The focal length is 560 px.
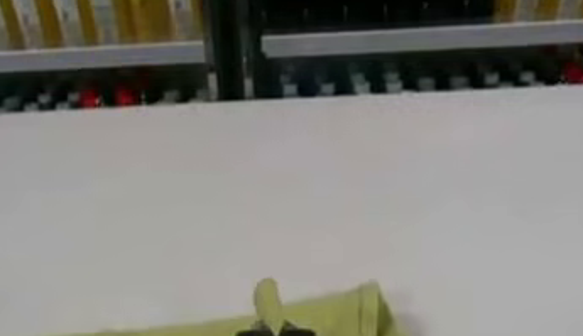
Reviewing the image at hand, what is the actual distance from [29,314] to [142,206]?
124mm

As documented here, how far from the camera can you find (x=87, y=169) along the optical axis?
0.476 m

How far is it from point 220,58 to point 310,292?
715 millimetres

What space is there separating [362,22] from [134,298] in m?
0.847

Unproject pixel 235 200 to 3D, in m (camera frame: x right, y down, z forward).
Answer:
(-0.043, 0.025, 0.425)

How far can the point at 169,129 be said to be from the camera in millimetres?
538

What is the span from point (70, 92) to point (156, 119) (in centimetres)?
82.3

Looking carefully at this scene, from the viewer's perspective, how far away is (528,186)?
0.429 metres

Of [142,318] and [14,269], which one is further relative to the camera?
[14,269]

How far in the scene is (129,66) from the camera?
1251 mm

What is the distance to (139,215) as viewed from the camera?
412 mm

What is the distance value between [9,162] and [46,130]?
0.067m

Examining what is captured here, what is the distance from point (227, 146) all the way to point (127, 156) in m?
0.089

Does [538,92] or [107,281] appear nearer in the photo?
[107,281]

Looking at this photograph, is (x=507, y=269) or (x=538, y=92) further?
(x=538, y=92)

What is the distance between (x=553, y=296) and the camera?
323mm

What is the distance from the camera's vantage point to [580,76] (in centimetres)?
118.6

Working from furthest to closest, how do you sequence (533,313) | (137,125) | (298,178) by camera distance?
(137,125)
(298,178)
(533,313)

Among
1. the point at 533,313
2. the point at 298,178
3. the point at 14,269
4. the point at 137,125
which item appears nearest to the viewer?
the point at 533,313

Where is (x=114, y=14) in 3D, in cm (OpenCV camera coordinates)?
(-33.2, -28.4, 105.2)

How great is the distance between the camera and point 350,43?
105.6 cm

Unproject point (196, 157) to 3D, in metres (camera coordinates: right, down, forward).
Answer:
(-0.083, -0.008, 0.487)

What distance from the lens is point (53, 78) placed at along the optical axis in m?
1.332
